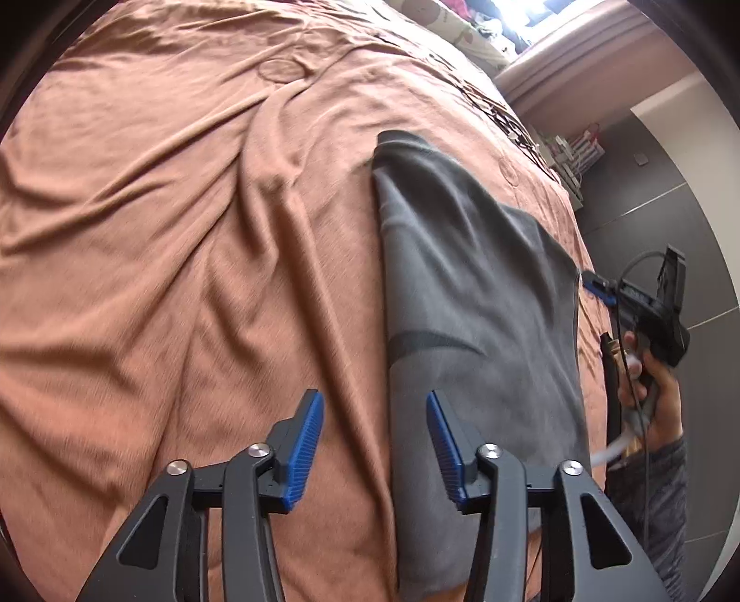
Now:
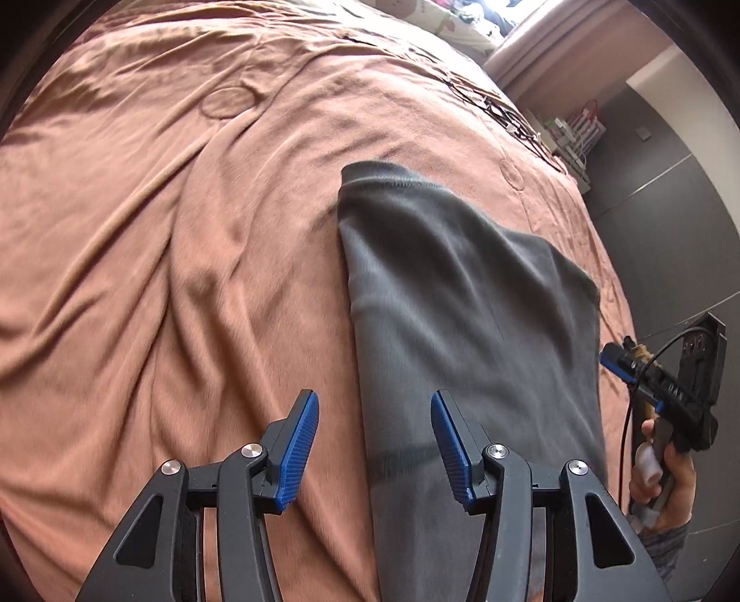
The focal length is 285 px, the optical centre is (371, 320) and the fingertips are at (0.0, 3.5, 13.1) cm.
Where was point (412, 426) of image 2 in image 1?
[428, 317]
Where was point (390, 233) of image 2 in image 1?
[414, 180]
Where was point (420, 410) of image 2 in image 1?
[434, 305]
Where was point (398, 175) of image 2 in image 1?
[422, 144]
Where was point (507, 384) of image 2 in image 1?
[499, 311]
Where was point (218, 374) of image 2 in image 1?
[276, 248]
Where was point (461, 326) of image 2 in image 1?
[463, 257]
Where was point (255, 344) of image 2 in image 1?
[310, 231]
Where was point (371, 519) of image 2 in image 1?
[391, 399]
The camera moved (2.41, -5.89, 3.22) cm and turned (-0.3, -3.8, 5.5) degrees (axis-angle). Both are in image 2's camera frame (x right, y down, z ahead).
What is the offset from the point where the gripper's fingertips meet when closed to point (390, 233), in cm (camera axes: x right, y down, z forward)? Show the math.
In image 1: (414, 180)
Lens distortion: too large to triangulate
Estimated depth ≈ 16.4 cm
Right of the camera ≈ 1.1 cm
Down from the camera ≈ -5.2 cm
From the fingertips = (right, down, depth) − fingertips = (1.1, -5.2, 16.4) − (0.0, 3.5, 13.1) = (1.1, -8.7, 3.3) cm
Would closing now pinch that exact spot? no
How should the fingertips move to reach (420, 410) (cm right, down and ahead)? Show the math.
In image 1: (434, 305)
Lens distortion: small
Without the rotation = (434, 305) rotated by (0.3, 3.8, -5.5) degrees = (452, 296)
Disparity in y = 296 − 410 = -114 px
Pixels from centre = 296 − 320 = -24 px
Depth = (focal length × move down − pixels from centre × move ahead) ÷ disparity = (285 × (-5.89) − (-24) × 3.22) ÷ (-114) = (-1678.65 − (-77.28)) ÷ (-114) = -1601.37 ÷ (-114) = 14.0 cm
Right of the camera ≈ 2.5 cm
Down from the camera ≈ 4.6 cm
From the fingertips = (right, down, depth) − fingertips = (2.5, 4.6, 14.0) − (0.0, 3.5, 13.1) = (2.5, 1.1, 0.9) cm
Would closing now pinch that exact spot? maybe
